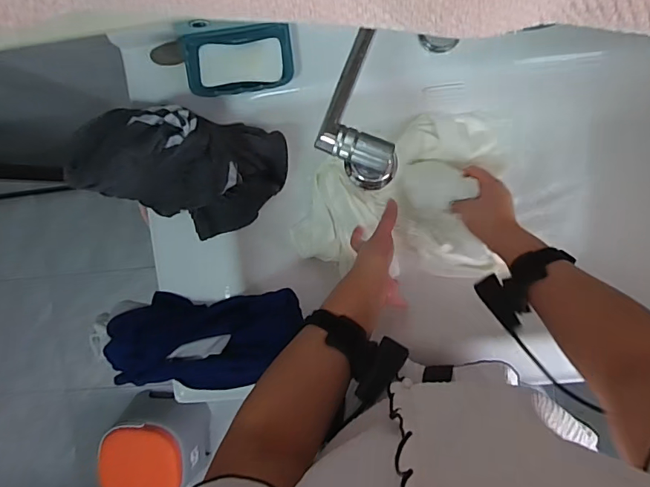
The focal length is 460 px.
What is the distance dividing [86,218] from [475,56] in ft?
4.56

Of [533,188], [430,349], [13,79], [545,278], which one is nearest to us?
[545,278]

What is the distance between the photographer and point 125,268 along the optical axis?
160.3cm

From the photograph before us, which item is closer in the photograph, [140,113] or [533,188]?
[140,113]

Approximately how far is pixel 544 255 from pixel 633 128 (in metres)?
0.27

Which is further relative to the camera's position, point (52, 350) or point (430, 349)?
point (52, 350)

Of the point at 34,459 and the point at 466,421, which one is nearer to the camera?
the point at 466,421

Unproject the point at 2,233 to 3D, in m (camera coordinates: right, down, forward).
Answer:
(-1.034, -0.032, 1.462)

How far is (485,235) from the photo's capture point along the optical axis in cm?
57.1

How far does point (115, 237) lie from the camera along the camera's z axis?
5.265ft

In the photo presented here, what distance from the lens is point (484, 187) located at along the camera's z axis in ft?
1.96

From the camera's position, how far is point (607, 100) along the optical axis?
0.62 meters

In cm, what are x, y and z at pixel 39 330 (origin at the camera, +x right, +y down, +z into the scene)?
(-91.7, 28.0, 146.2)

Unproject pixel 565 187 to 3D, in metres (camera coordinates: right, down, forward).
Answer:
(0.354, -0.083, 0.670)

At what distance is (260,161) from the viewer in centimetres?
60.8

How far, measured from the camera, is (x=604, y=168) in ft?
2.12

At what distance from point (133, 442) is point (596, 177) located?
1362 mm

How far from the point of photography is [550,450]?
1.081 feet

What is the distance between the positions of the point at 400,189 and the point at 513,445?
404mm

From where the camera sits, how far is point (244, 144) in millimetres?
579

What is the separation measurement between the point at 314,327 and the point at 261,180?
22.9 cm

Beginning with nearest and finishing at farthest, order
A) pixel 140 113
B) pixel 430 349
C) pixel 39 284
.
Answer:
1. pixel 140 113
2. pixel 430 349
3. pixel 39 284

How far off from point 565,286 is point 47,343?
1551 mm
